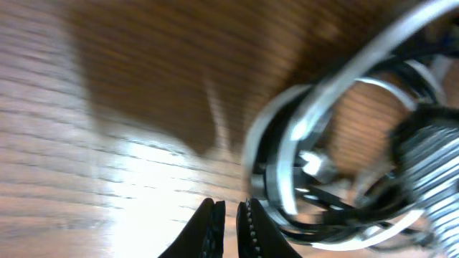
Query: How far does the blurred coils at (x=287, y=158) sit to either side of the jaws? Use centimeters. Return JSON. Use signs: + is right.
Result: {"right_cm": 2.9}
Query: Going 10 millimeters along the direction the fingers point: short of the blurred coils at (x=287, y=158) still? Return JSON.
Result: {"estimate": true}
